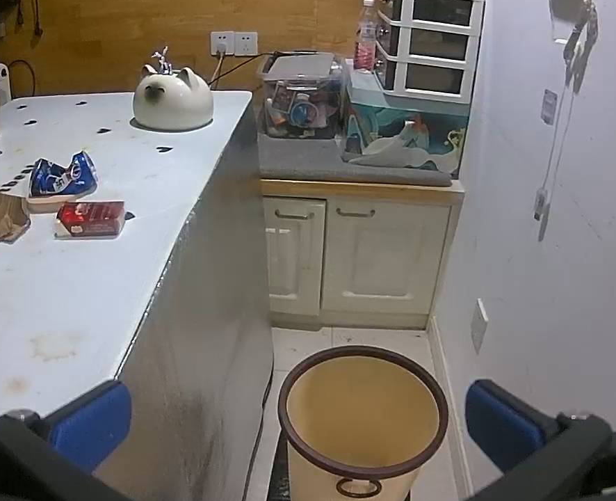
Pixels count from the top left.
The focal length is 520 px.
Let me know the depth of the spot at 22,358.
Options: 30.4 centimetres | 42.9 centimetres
42.9 centimetres

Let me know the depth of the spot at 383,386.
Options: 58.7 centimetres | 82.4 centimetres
82.4 centimetres

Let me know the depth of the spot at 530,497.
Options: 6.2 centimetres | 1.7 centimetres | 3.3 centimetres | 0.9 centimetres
6.2 centimetres

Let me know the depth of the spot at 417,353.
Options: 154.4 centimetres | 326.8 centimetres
154.4 centimetres

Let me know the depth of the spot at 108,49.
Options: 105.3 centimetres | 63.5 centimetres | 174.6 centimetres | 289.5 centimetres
174.6 centimetres

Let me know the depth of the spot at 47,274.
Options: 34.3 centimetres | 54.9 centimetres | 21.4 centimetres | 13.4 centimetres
54.9 centimetres

